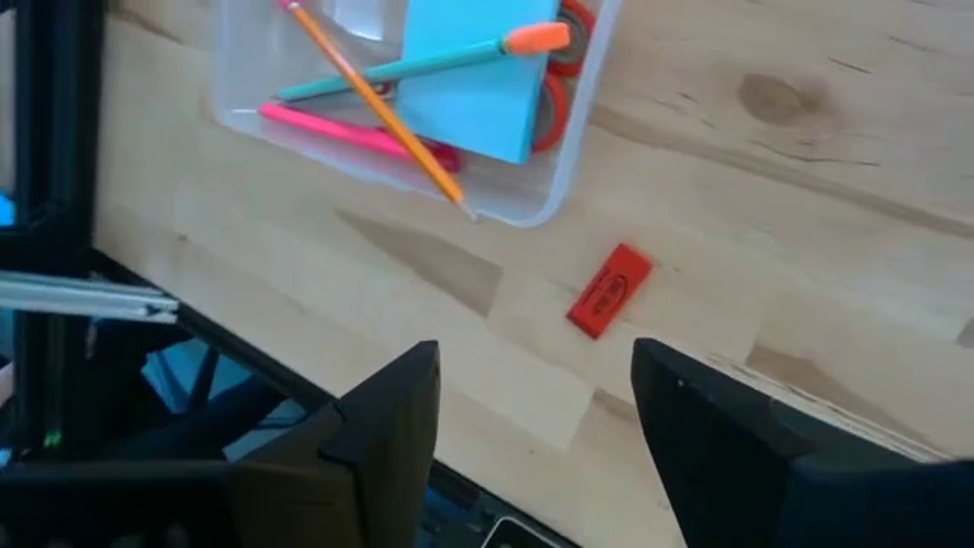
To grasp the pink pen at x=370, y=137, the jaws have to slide left.
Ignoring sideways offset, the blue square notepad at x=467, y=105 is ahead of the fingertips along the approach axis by 15 cm.
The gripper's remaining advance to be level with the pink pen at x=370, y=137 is 18 cm.
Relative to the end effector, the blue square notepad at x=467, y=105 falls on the left.
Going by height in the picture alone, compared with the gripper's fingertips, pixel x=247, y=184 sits higher.
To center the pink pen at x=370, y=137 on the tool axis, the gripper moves 8 cm left and 3 cm up.
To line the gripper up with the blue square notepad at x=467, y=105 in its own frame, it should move 2 cm left and 5 cm up.
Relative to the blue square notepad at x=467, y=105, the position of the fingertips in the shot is lower.
